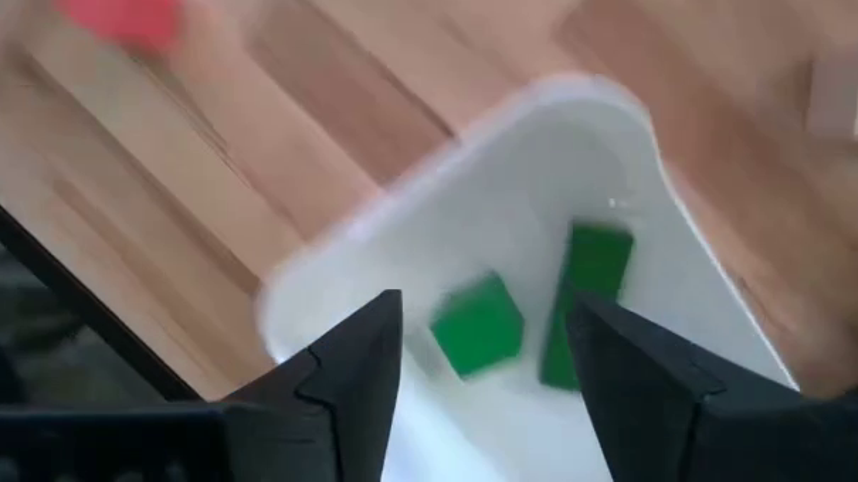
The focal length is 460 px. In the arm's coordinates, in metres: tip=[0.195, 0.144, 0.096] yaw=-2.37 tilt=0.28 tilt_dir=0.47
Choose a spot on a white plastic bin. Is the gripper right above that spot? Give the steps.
White plastic bin: at (555, 162)
Going straight down, the gripper lands at: (532, 205)
Error right in the picture ~ 0.009 m
Error up in the picture ~ 0.019 m
Picture right, in the arm's axes = (cos(yaw), sin(yaw)) = (cos(-2.37), sin(-2.37)) = (-0.717, -0.697)
Picture up, in the arm's axes = (-sin(yaw), cos(yaw)) = (0.697, -0.717)
Move = error right * picture right + error up * picture up = 0.009 * (-0.717, -0.697) + 0.019 * (0.697, -0.717) = (0.007, -0.020) m
New position = tip + move = (0.195, 0.144) + (0.007, -0.020) = (0.202, 0.124) m
Distance to move = sqrt(0.007**2 + (-0.020)**2) = 0.021 m
Lined up (within 0.02 m)? 0.021 >= 0.02, so no
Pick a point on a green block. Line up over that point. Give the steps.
Green block: at (475, 326)
Going straight down, the gripper lands at: (532, 205)
Error right in the picture ~ -0.020 m
Error up in the picture ~ -0.050 m
Picture right, in the arm's axes = (cos(yaw), sin(yaw)) = (cos(-2.37), sin(-2.37)) = (-0.717, -0.697)
Picture up, in the arm's axes = (-sin(yaw), cos(yaw)) = (0.697, -0.717)
Move = error right * picture right + error up * picture up = -0.020 * (-0.717, -0.697) + (-0.050) * (0.697, -0.717) = (-0.021, 0.050) m
New position = tip + move = (0.195, 0.144) + (-0.021, 0.050) = (0.174, 0.194) m
Distance to move = sqrt((-0.021)**2 + 0.050**2) = 0.054 m
Lined up before the move (within 0.02 m)? 0.054 >= 0.02, so no
